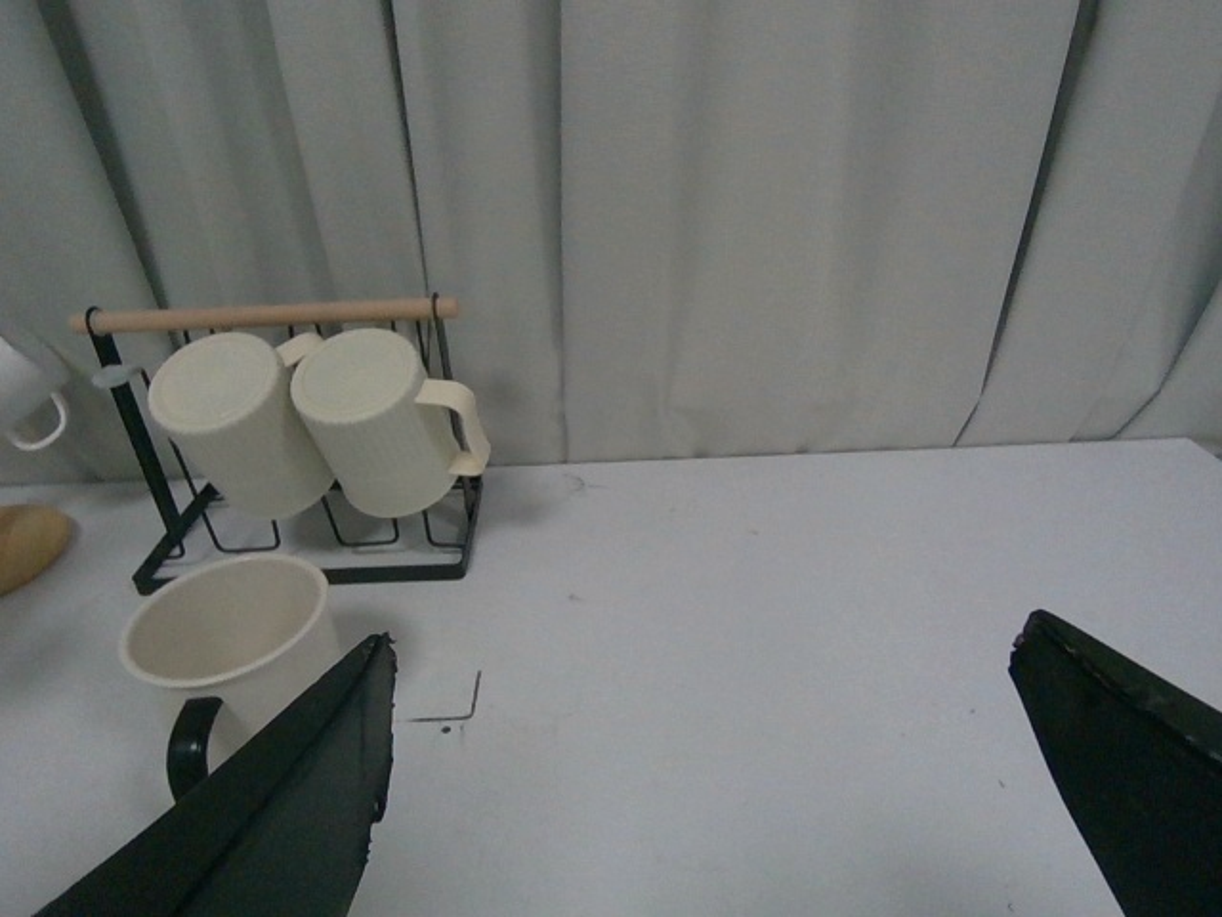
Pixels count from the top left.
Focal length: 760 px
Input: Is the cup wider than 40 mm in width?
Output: Yes.
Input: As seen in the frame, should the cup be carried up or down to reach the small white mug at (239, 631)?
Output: Down.
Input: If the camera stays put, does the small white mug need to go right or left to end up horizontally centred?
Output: Right.
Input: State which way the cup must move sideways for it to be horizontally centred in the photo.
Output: Right.
